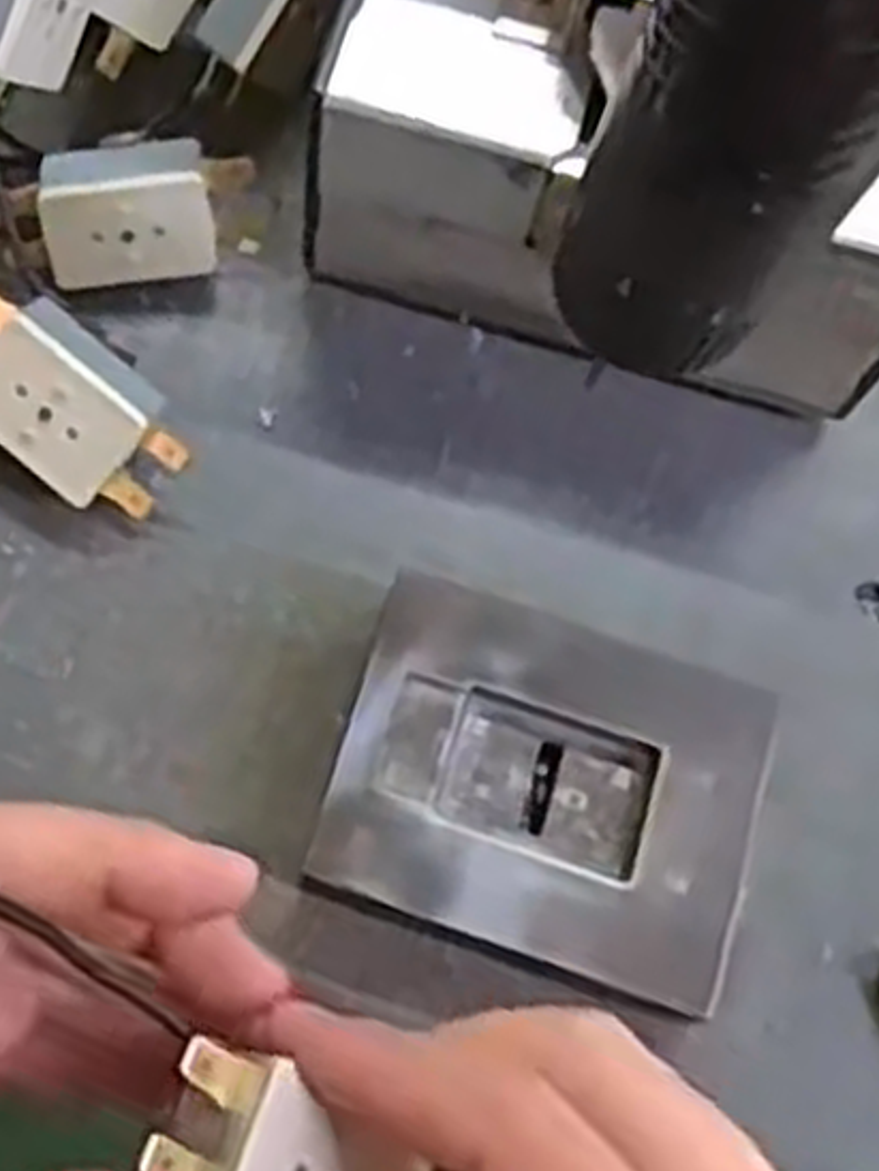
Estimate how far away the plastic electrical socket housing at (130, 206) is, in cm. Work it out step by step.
Edge pixels: (34, 201), (252, 178)
Physical size ~ 5.1 cm
Size in pixels = sqrt((252 - 34)**2 + (201 - 178)**2) = 219 px
Focal length ~ 1600 px
Distance = focal length * physical size / size in pixels = 1600 * 5.1 / 219 = 37.3 cm
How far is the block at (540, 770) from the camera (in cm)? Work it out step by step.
Edge pixels: (343, 731), (748, 864)
Physical size ~ 8.6 cm
Size in pixels = sqrt((748 - 343)**2 + (864 - 731)**2) = 426 px
Distance = focal length * physical size / size in pixels = 1600 * 8.6 / 426 = 32.3 cm
